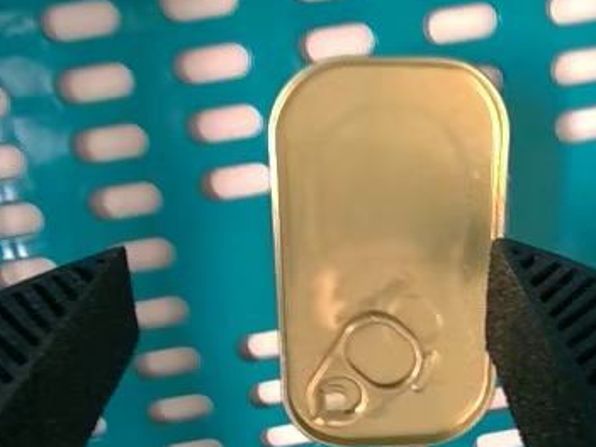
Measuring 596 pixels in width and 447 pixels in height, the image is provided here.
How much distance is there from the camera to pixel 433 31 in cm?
19.9

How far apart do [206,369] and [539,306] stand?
0.14 m

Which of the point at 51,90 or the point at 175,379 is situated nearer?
the point at 51,90

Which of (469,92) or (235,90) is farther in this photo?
(235,90)

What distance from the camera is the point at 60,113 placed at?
207 mm

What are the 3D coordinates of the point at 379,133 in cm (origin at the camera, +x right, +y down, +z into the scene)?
(1.9, -2.1, 15.5)

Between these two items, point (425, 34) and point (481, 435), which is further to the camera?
point (481, 435)

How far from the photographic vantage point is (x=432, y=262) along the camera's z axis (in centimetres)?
16.3

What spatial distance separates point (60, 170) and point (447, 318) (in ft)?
0.41

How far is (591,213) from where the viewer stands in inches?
8.35

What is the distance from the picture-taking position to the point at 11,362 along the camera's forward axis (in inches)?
3.93

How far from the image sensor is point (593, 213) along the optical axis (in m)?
0.21

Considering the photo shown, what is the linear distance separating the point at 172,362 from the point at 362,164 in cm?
10.9

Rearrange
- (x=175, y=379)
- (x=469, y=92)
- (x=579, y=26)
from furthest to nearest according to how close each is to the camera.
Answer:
1. (x=175, y=379)
2. (x=579, y=26)
3. (x=469, y=92)

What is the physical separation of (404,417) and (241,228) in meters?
0.08

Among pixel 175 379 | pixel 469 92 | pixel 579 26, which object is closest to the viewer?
pixel 469 92

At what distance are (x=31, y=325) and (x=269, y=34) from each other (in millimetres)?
121

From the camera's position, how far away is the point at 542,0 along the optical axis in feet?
0.64

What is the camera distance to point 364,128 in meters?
0.15

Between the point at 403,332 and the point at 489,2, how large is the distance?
4.05 inches

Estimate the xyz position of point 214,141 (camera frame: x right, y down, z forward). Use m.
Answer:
(-0.025, -0.025, 0.208)

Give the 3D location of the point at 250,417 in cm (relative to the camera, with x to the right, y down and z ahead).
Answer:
(-1.6, 6.8, 23.1)

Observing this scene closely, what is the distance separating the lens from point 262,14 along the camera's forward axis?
198mm
